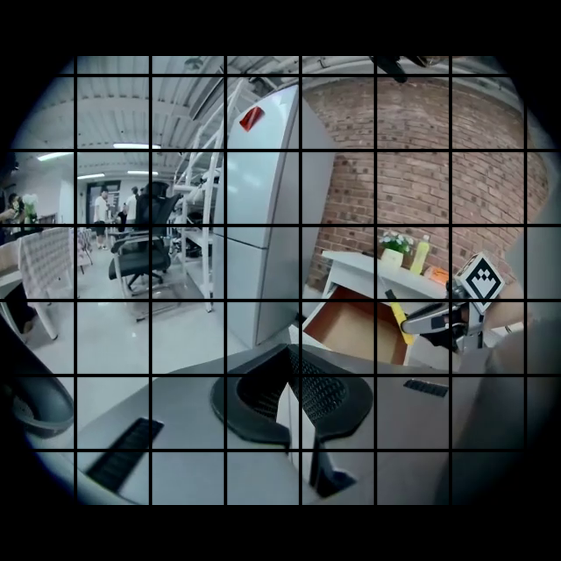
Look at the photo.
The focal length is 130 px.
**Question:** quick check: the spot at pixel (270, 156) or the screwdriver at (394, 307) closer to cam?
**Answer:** the screwdriver at (394, 307)

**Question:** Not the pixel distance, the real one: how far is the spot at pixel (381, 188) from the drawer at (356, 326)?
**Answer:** approximately 868mm

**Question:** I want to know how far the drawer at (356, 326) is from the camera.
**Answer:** approximately 436mm

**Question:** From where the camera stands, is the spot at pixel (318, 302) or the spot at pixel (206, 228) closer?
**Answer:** the spot at pixel (206, 228)

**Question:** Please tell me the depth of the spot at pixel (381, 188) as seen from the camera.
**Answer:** approximately 644mm

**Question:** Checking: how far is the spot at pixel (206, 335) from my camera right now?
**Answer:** approximately 848mm

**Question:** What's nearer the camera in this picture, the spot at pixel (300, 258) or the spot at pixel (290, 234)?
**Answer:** the spot at pixel (290, 234)

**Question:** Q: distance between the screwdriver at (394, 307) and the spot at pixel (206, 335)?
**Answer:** approximately 1067mm

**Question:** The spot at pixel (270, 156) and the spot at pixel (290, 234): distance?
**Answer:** approximately 376mm

